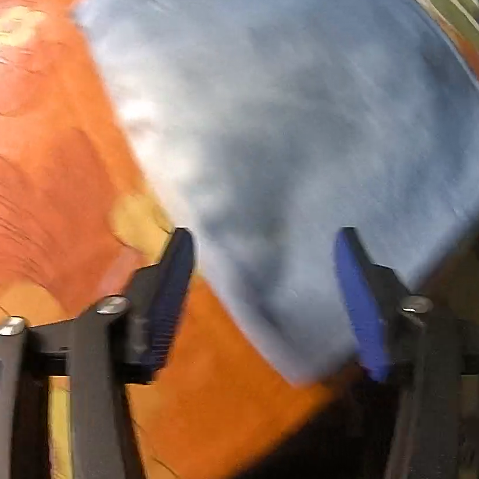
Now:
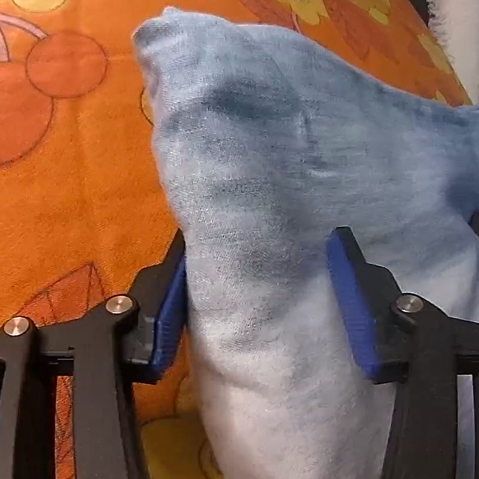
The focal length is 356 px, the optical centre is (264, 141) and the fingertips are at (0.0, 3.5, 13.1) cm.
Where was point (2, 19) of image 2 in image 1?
[5, 55]
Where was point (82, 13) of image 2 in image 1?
[46, 33]
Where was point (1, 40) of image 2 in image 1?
[9, 63]
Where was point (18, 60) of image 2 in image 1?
[22, 67]
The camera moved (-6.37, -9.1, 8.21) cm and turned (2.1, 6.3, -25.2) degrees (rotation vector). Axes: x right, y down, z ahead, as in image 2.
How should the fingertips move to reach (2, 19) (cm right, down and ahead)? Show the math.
Same point in image 1: (5, 55)
Lens distortion: too large to triangulate
Depth by eye ~ 11.6 cm
Right of the camera ~ -11.3 cm
Down from the camera ~ -5.2 cm
Offset = (right, down, depth) - fingertips = (-11.3, -5.2, 11.6) - (0.0, 3.5, 13.1) = (-11.3, -8.7, -1.5) cm
Between the fingers? no
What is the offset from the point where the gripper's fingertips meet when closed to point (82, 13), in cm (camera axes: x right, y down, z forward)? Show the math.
Same point in image 1: (46, 33)
Lens distortion: too large to triangulate
Depth by eye ~ 14.1 cm
Right of the camera ~ -8.4 cm
Down from the camera ~ -5.9 cm
Offset = (right, down, depth) - fingertips = (-8.4, -5.9, 14.1) - (0.0, 3.5, 13.1) = (-8.4, -9.4, 1.0) cm
Between the fingers? no
